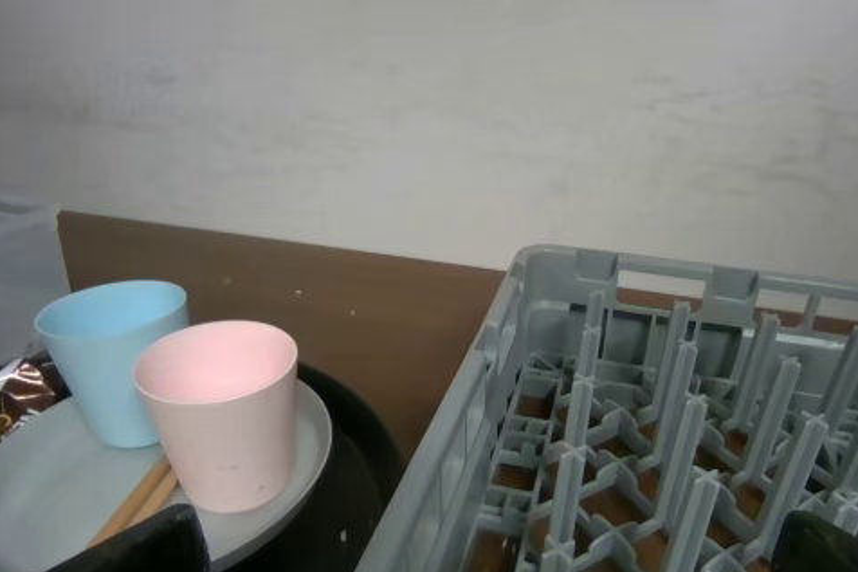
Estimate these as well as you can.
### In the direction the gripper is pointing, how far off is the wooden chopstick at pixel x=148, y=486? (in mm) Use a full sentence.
Counting only the direction the gripper points, the wooden chopstick at pixel x=148, y=486 is ahead of the jaw tips by 172 mm.

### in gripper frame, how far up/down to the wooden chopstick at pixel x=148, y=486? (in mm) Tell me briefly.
Go 137 mm down.

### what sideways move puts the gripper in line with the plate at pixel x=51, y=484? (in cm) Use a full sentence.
The sideways correction needed to align the end effector with the plate at pixel x=51, y=484 is 24.6 cm left.

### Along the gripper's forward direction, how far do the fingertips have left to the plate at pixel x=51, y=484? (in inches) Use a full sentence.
For the fingertips to be even with the plate at pixel x=51, y=484, the arm must advance 7.4 in.

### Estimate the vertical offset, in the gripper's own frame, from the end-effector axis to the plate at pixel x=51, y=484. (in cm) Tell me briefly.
Go 14.9 cm down.

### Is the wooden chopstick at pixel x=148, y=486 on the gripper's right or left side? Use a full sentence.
The wooden chopstick at pixel x=148, y=486 lies to the gripper's left.

